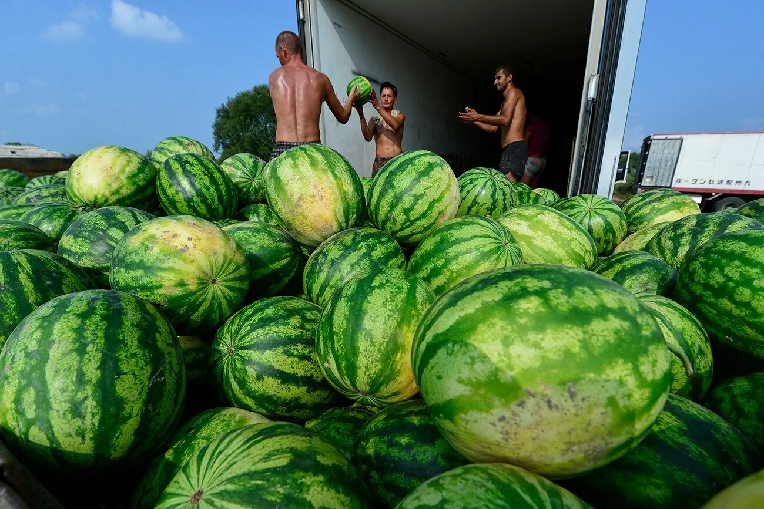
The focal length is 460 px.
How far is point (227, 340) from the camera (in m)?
1.403
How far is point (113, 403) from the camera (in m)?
1.118
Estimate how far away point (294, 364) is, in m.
1.354
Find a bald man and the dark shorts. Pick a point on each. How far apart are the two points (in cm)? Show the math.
Bald man: pixel (300, 96), depth ≈ 319.6 cm
Dark shorts: pixel (288, 145), depth ≈ 319.4 cm
Gap in the image plane ≈ 35.7 cm
Depth gap = 319.6 − 319.4 = 0.2 cm
Total distance = √(gap in the image plane² + depth gap²) = √(35.7² + 0.2²) = 35.7 cm
